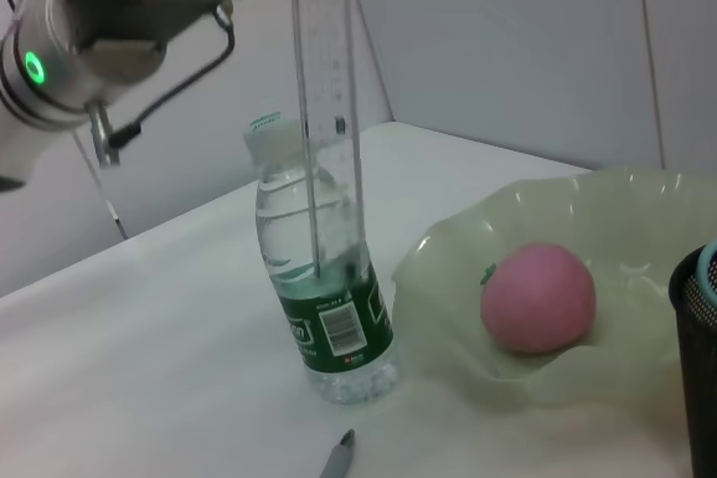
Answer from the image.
depth of the fruit plate ... 19 in.
the bottle z-depth ... 17 in.
length of the bottle ... 7 in.
grip width for the bottle ... 2 in.
